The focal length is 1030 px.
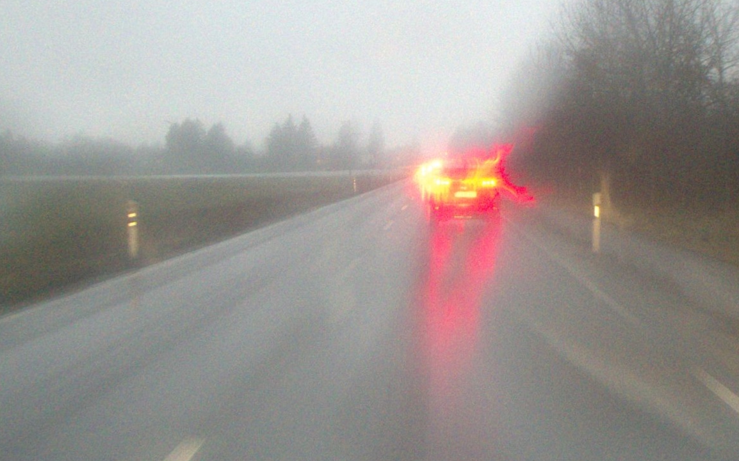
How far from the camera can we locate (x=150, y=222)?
1979 cm

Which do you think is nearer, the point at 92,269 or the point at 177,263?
the point at 92,269

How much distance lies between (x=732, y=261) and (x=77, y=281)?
11.6 metres

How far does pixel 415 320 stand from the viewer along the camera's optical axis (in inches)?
417

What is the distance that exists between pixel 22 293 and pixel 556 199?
955 centimetres

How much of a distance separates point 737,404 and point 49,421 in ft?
14.8

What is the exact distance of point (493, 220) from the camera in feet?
80.0

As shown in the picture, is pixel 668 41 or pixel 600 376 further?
pixel 668 41

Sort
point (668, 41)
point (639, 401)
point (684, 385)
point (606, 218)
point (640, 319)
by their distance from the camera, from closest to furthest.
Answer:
point (639, 401), point (684, 385), point (640, 319), point (606, 218), point (668, 41)

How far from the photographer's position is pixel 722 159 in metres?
34.4

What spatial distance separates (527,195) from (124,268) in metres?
10.1

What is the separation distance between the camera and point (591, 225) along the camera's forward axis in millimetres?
18946

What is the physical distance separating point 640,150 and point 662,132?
1.39 m

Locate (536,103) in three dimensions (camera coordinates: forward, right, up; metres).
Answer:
(52.69, 8.65, 6.25)

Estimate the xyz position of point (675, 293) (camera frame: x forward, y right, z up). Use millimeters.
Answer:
(12969, 3893, -772)

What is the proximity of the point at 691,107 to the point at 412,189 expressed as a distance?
57.7ft

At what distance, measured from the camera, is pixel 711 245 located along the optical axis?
21650mm

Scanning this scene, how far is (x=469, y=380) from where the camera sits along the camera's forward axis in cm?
742

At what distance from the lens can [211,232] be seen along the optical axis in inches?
1068

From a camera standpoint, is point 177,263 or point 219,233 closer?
point 177,263

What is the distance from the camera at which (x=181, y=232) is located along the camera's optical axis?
2665cm

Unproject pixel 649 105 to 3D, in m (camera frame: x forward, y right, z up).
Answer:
(45.51, 12.59, 5.35)

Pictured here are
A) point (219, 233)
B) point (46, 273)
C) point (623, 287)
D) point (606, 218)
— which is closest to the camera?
point (623, 287)
